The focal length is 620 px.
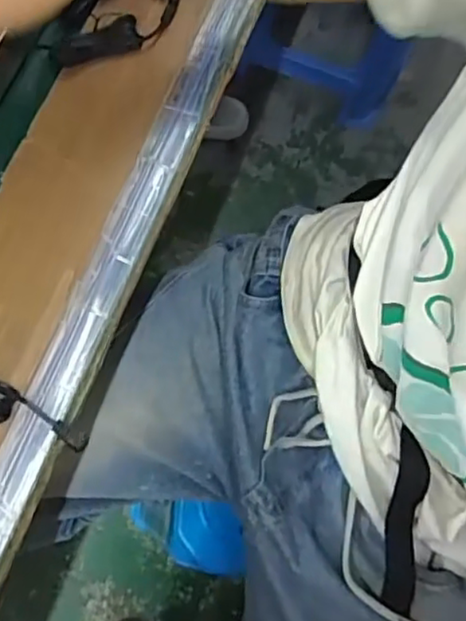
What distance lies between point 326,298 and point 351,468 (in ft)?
0.440

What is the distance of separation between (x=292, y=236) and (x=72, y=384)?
241 mm

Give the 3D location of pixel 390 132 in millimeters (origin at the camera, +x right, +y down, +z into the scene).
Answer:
(323, -368, 1267)

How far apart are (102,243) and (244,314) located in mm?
164

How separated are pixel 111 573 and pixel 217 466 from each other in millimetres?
596

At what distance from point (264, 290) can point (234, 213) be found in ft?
2.174

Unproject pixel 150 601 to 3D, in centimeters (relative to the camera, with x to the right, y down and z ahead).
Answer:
(-14.1, 47.0, 112.7)

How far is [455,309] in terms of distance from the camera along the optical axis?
0.323m

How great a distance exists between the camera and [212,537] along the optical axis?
726mm

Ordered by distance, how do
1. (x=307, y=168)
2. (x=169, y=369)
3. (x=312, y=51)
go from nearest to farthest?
(x=169, y=369) < (x=312, y=51) < (x=307, y=168)

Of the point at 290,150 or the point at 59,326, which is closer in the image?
the point at 59,326

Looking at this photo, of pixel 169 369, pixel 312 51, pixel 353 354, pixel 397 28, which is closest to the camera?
pixel 397 28

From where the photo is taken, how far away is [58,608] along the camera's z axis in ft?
3.665

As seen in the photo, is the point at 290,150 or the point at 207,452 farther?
the point at 290,150

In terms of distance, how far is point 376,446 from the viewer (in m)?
0.521

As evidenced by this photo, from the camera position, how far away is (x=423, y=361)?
37.5 centimetres

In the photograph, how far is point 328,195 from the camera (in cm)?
123.6

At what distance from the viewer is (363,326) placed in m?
0.472

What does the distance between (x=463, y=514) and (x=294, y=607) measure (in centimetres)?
16.8

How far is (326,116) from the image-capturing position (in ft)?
4.014

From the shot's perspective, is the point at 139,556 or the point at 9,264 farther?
the point at 139,556

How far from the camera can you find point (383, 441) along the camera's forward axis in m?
0.518

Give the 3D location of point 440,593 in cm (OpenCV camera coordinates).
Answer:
(16.9, 22.7, 58.4)
